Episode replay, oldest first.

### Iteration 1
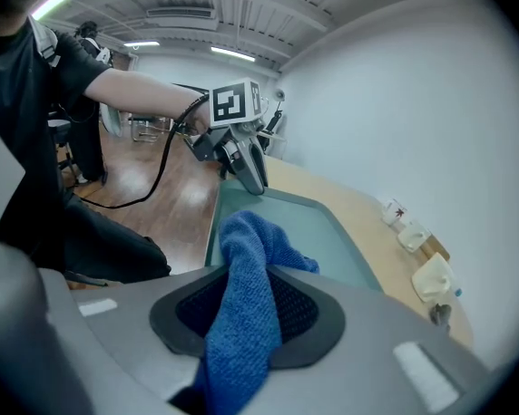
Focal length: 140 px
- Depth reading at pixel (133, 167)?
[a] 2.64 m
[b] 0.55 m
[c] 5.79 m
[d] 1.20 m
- d
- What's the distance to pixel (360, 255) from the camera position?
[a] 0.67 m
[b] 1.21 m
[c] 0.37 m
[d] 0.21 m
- d

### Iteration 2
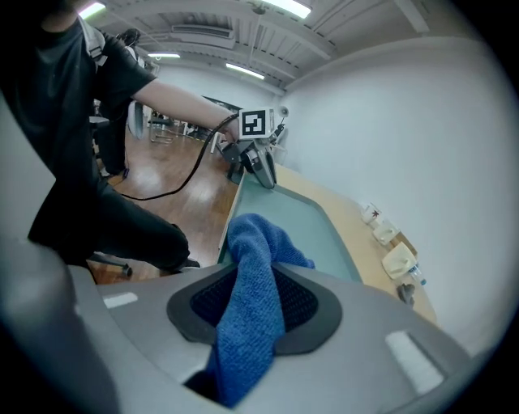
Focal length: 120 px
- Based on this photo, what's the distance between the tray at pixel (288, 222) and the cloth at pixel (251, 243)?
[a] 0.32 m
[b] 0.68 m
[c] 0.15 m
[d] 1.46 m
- c
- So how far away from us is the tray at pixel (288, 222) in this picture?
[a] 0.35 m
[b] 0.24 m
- b
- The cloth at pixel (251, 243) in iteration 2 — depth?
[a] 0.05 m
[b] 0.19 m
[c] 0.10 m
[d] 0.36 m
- c
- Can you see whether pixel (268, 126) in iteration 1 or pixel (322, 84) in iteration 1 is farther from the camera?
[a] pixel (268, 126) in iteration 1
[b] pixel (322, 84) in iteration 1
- a
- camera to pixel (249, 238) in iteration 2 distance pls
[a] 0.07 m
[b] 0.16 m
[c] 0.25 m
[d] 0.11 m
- d
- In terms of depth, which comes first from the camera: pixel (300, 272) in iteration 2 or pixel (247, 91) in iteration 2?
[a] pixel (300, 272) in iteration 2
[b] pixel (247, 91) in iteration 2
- a
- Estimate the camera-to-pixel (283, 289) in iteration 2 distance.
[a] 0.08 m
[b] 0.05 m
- a
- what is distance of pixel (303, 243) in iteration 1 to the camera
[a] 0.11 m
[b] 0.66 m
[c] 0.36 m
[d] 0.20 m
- d
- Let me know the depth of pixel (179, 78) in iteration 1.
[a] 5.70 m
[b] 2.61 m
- b
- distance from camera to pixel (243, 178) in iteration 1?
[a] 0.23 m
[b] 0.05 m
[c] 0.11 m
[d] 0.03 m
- a
